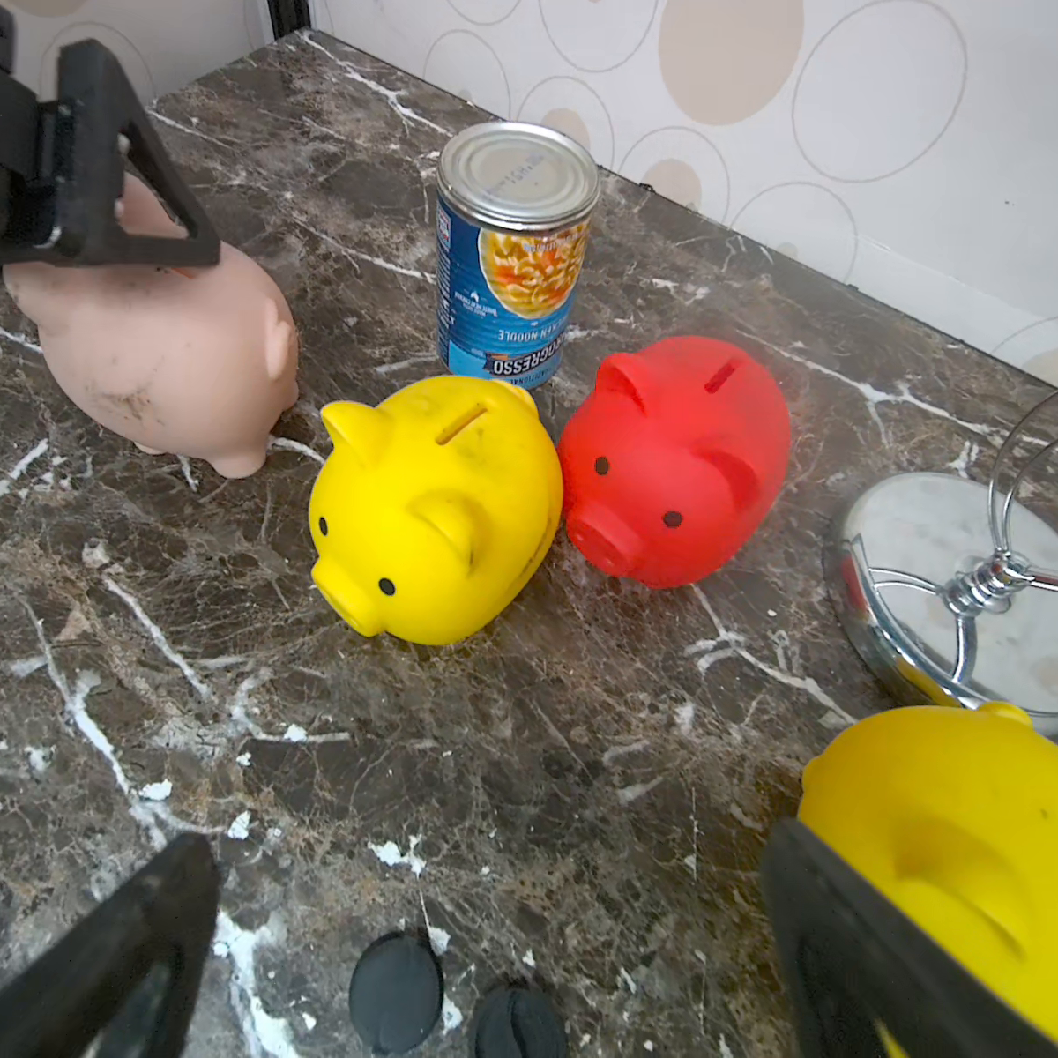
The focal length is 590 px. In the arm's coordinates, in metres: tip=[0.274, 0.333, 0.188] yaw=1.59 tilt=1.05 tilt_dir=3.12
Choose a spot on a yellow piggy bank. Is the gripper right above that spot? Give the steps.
Yellow piggy bank: at (435, 501)
Spot straight below the gripper: (459, 914)
Offset right in the image: about -0.016 m
Offset up in the image: about 0.117 m
Image right, in the arm's axes = (cos(yaw), sin(yaw)) = (cos(1.59), sin(1.59)) = (-0.019, 1.000)
Image up, in the arm's axes = (-sin(yaw), cos(yaw)) = (-1.000, -0.019)
Move = offset right * image right + offset up * image up = -0.016 * (-0.019, 1.000) + 0.117 * (-1.000, -0.019) = (-0.117, -0.018) m
Target = tip + move = (0.274, 0.333) + (-0.117, -0.018) = (0.157, 0.315) m
Length of the move = sqrt((-0.117)^2 + (-0.018)^2) = 0.118 m
Lined up (within 0.02 m)? 0.118 >= 0.02, so no
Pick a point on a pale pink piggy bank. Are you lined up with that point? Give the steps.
Pale pink piggy bank: at (171, 346)
Spot straight below the gripper: (459, 914)
Offset right in the image: about -0.138 m
Offset up in the image: about 0.198 m
Image right, in the arm's axes = (cos(yaw), sin(yaw)) = (cos(1.59), sin(1.59)) = (-0.019, 1.000)
Image up, in the arm's axes = (-sin(yaw), cos(yaw)) = (-1.000, -0.019)
Move = offset right * image right + offset up * image up = -0.138 * (-0.019, 1.000) + 0.198 * (-1.000, -0.019) = (-0.195, -0.142) m
Target = tip + move = (0.274, 0.333) + (-0.195, -0.142) = (0.079, 0.191) m
Length of the move = sqrt((-0.195)^2 + (-0.142)^2) = 0.241 m
Lined up (within 0.02 m)? 0.241 >= 0.02, so no
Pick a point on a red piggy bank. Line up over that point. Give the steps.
Red piggy bank: at (677, 438)
Spot straight below the gripper: (459, 914)
Offset right in the image: about 0.081 m
Offset up in the image: about 0.152 m
Image right, in the arm's axes = (cos(yaw), sin(yaw)) = (cos(1.59), sin(1.59)) = (-0.019, 1.000)
Image up, in the arm's axes = (-sin(yaw), cos(yaw)) = (-1.000, -0.019)
Move = offset right * image right + offset up * image up = 0.081 * (-0.019, 1.000) + 0.152 * (-1.000, -0.019) = (-0.154, 0.078) m
Target = tip + move = (0.274, 0.333) + (-0.154, 0.078) = (0.120, 0.411) m
Length of the move = sqrt((-0.154)^2 + 0.078^2) = 0.173 m
Lined up before the move (within 0.02 m)? 0.173 >= 0.02, so no
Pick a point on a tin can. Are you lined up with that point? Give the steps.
Tin can: at (518, 178)
Spot straight below the gripper: (459, 914)
Offset right in the image: about 0.017 m
Offset up in the image: about 0.296 m
Image right, in the arm's axes = (cos(yaw), sin(yaw)) = (cos(1.59), sin(1.59)) = (-0.019, 1.000)
Image up, in the arm's axes = (-sin(yaw), cos(yaw)) = (-1.000, -0.019)
Move = offset right * image right + offset up * image up = 0.017 * (-0.019, 1.000) + 0.296 * (-1.000, -0.019) = (-0.296, 0.011) m
Target = tip + move = (0.274, 0.333) + (-0.296, 0.011) = (-0.022, 0.344) m
Length of the move = sqrt((-0.296)^2 + 0.011^2) = 0.296 m
Lined up (within 0.02 m)? 0.296 >= 0.02, so no
